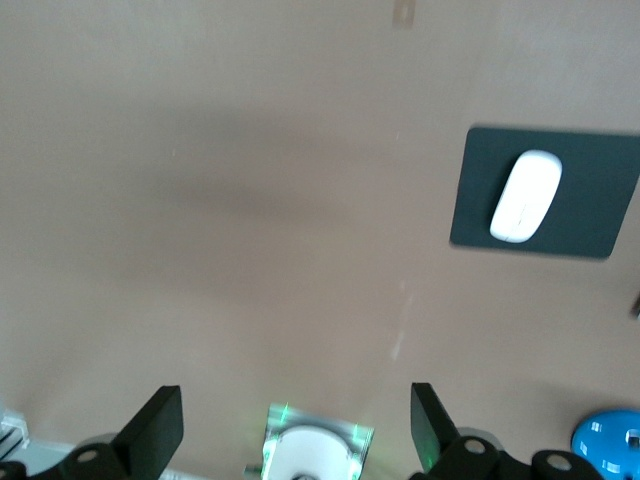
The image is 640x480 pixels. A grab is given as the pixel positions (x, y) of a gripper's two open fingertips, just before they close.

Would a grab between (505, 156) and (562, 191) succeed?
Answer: Yes

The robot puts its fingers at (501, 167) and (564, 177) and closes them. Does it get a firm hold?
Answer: Yes

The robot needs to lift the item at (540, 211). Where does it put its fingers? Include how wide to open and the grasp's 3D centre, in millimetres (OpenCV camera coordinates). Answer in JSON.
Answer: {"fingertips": [[492, 187], [553, 203]], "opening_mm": 79, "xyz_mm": [253, -62, 488]}

